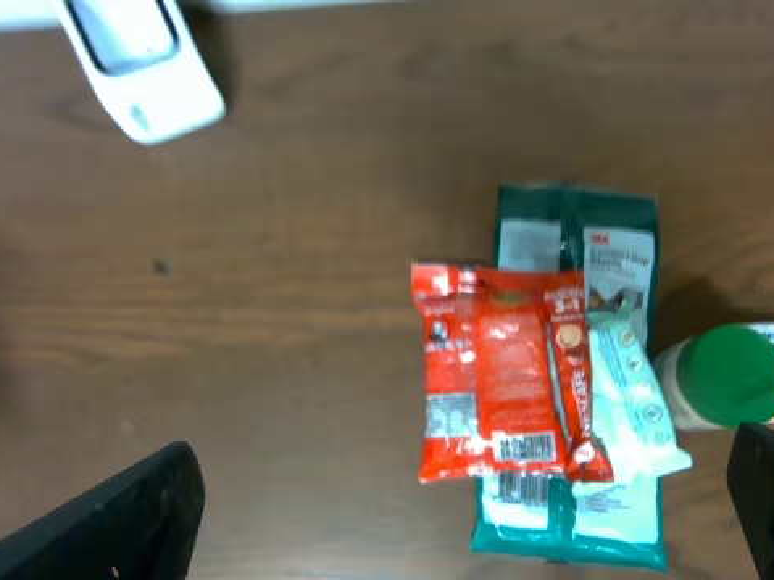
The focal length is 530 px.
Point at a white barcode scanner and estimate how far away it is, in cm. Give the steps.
Position in the image: (131, 41)
Edge pixels: (91, 82), (190, 35)
Size in pixels = √((190 - 91)² + (82 - 35)²) = 110 px
Physical size ≈ 8.7 cm
Distance = focal length · physical size / size in pixels = 530 · 8.7 / 110 = 41.9 cm
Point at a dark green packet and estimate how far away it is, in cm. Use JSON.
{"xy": [570, 226], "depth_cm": 44.5}
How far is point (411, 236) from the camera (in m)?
0.455
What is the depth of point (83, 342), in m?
0.424
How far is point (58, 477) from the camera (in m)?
0.393
